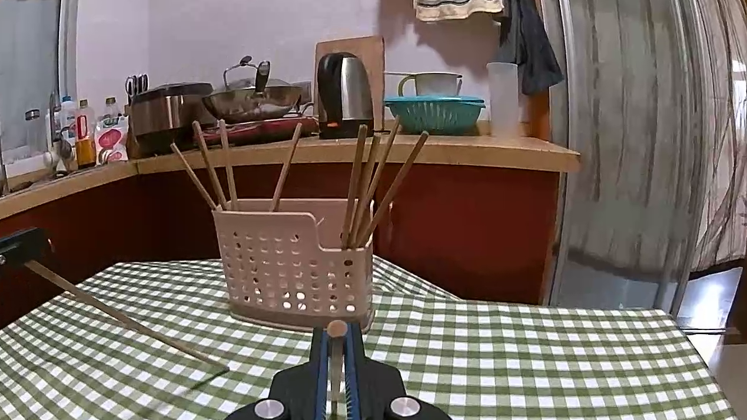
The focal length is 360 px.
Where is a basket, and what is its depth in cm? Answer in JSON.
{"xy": [287, 267], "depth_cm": 39.7}
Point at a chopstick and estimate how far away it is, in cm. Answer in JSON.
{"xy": [277, 190], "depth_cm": 43.3}
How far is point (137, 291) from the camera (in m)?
0.54
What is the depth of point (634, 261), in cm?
119.7
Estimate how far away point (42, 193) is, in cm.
65.1
